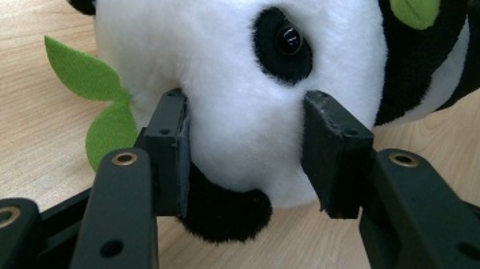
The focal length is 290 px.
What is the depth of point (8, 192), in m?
0.122
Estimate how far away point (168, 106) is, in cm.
9.1
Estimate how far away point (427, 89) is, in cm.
12.6
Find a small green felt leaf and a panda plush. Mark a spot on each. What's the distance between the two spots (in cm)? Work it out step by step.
Small green felt leaf: pixel (112, 131), depth ~ 12.6 cm
Panda plush: pixel (249, 25), depth ~ 10.3 cm
Difference in the image plane ~ 6.9 cm
Depth difference = 12.6 - 10.3 = 2.3 cm
Straight-line distance = sqrt(difference in the image plane**2 + depth difference**2) = sqrt(6.9**2 + 2.3**2) = 7.3 cm
